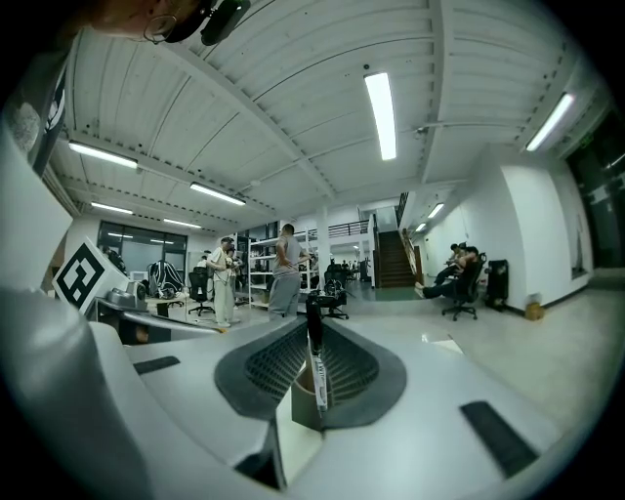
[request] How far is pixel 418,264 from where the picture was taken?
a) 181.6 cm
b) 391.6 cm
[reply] b
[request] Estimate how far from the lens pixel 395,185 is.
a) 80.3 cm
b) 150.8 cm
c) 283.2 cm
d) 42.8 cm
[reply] c
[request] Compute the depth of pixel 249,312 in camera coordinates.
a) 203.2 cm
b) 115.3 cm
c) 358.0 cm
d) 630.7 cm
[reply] c
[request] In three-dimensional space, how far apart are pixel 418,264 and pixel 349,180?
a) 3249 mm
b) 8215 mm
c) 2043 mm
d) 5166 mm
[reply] a
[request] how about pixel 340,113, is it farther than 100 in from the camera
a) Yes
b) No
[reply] b
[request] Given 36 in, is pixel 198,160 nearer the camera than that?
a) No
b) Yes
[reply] a
